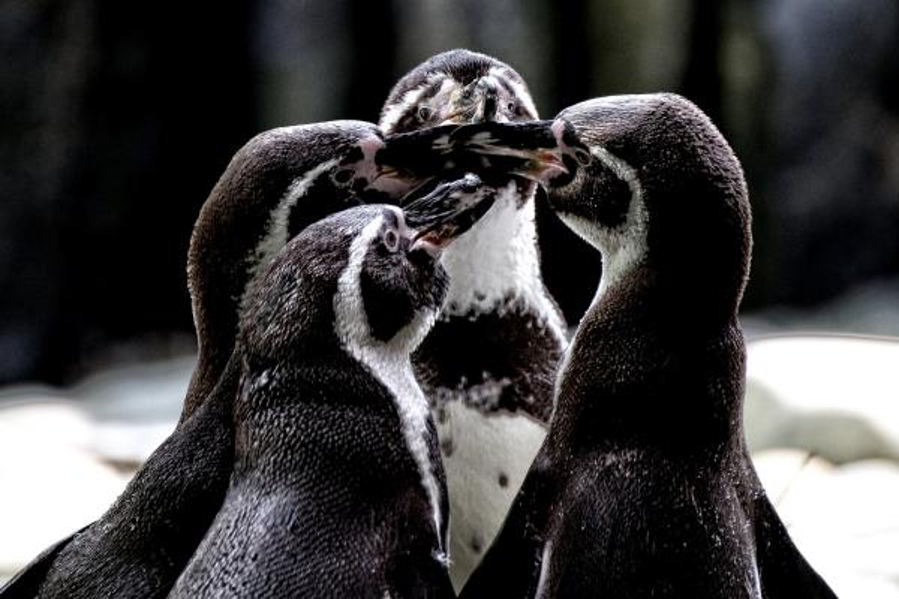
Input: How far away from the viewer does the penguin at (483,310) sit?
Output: Looks like 1.26 meters.
